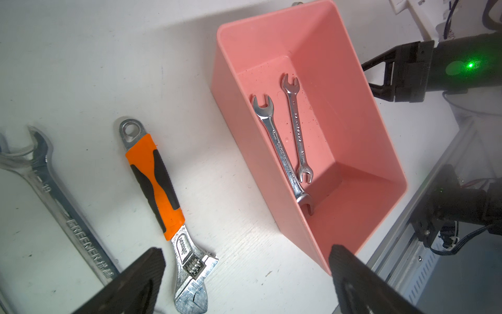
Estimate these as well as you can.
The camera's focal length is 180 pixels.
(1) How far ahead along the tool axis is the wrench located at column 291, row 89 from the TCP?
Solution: Roughly 209 millimetres ahead of the tips.
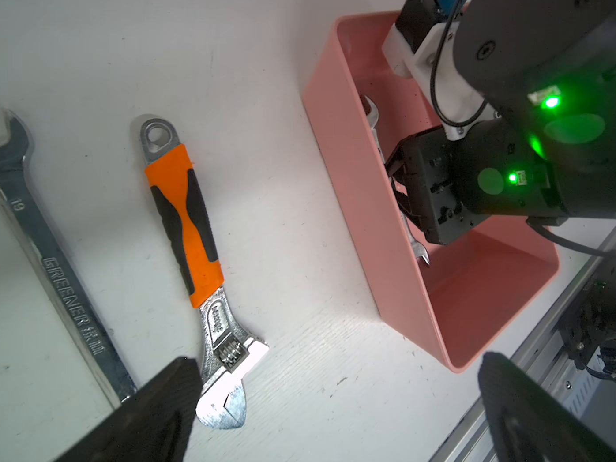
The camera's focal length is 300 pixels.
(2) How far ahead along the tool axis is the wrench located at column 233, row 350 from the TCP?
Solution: Roughly 76 millimetres ahead of the tips.
